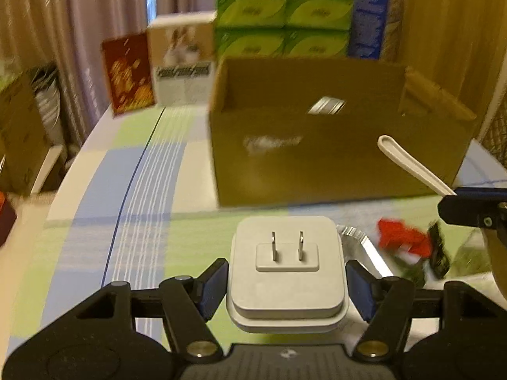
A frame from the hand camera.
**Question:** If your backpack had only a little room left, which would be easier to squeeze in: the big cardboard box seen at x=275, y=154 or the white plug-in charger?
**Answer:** the white plug-in charger

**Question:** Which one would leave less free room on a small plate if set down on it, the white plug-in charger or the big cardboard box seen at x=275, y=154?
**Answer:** the big cardboard box

